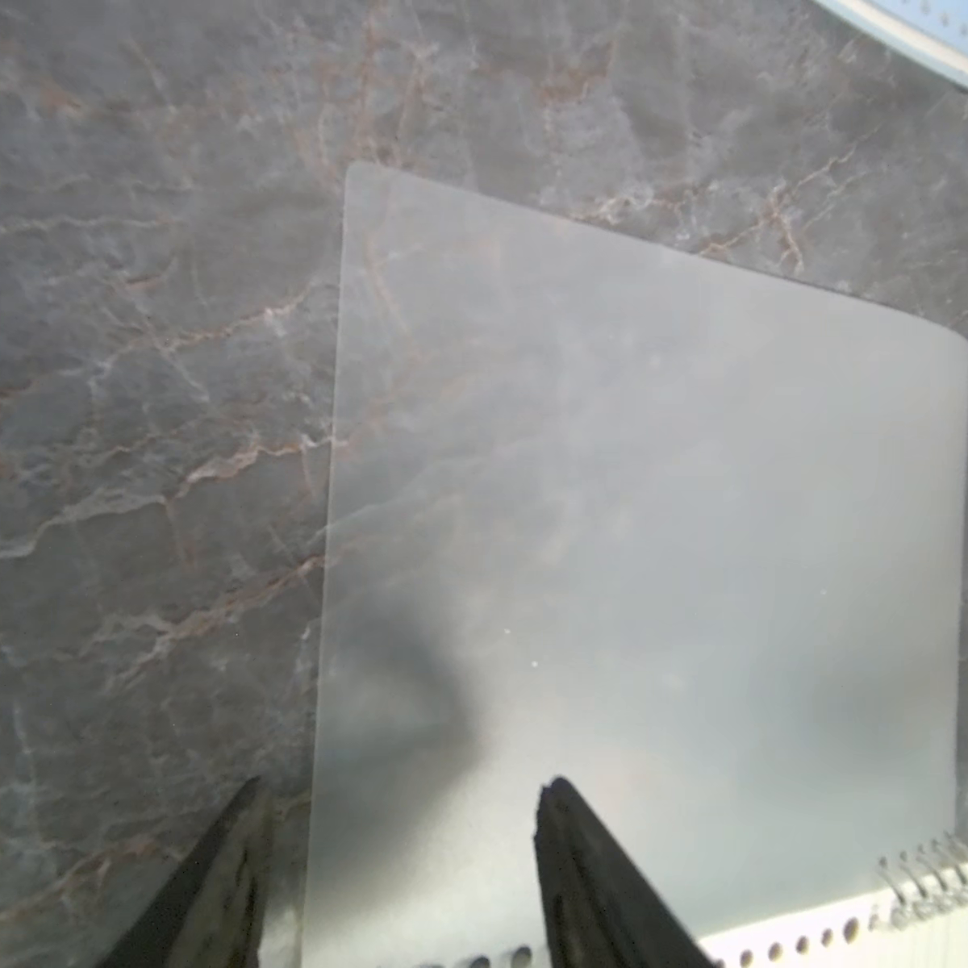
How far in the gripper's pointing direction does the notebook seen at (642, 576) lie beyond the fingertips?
around 1.7 inches

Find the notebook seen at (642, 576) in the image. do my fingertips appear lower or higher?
lower

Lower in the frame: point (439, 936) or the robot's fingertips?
point (439, 936)

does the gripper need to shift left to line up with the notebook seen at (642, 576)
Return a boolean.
false

